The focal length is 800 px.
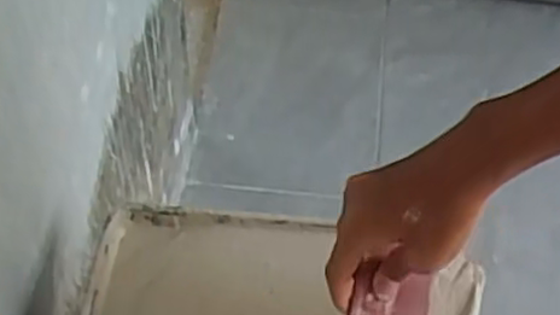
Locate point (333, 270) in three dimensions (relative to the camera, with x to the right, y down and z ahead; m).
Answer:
(0.034, 0.073, 0.513)

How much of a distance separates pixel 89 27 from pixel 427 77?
2.569ft

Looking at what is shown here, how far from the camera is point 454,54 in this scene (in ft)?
4.482

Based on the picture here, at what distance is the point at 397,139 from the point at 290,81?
23.4cm

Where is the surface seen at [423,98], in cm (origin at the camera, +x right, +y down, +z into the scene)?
(23.1, -9.6, 129.6)

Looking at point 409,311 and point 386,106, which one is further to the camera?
point 386,106

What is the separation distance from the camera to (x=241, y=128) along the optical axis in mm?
1279

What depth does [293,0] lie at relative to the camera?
4.656 ft

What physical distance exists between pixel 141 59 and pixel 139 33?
0.105 ft

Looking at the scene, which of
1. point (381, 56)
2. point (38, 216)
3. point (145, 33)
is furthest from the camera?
point (381, 56)

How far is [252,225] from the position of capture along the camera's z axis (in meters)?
0.628

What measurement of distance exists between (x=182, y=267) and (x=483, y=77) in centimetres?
85.2

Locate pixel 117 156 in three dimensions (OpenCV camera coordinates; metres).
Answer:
(-0.162, -0.001, 0.809)

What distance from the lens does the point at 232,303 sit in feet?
1.979

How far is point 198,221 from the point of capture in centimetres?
62.9

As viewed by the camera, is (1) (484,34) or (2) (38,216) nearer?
(2) (38,216)

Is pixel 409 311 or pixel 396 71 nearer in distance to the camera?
pixel 409 311

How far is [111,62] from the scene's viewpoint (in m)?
0.758

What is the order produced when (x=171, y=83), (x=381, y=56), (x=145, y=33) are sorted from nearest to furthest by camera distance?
1. (x=145, y=33)
2. (x=171, y=83)
3. (x=381, y=56)

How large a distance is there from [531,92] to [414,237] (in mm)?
108

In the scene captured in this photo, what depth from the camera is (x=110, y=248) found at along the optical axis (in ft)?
1.975

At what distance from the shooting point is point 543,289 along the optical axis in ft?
3.677

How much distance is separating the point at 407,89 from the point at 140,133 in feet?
1.846
